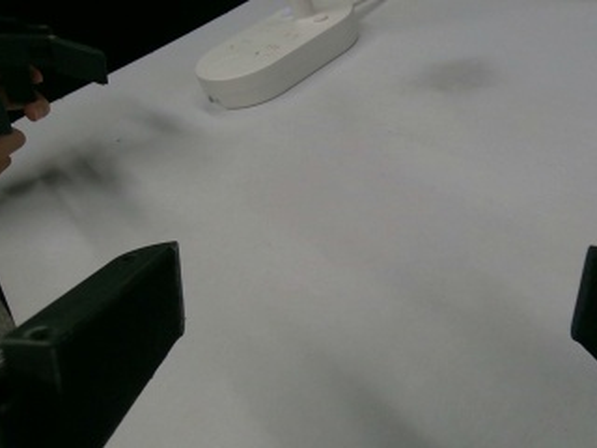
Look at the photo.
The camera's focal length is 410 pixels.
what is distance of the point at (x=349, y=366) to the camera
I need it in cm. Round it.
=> 18 cm
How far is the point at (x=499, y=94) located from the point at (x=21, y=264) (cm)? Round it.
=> 37 cm
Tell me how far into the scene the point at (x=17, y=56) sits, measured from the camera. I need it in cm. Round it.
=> 31 cm
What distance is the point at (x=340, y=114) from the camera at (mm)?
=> 325 mm
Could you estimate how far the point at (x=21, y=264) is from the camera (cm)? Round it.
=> 31 cm
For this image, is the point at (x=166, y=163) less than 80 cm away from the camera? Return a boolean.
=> true
